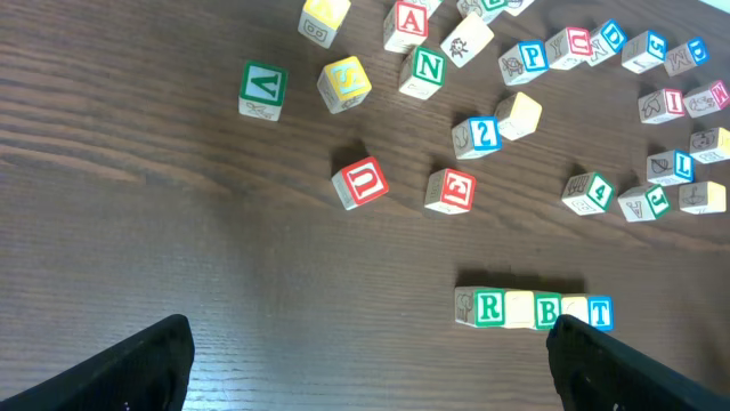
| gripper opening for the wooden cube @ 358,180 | 1.5 inches |
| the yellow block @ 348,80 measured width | 1.1 inches |
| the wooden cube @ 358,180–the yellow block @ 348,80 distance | 3.1 inches |
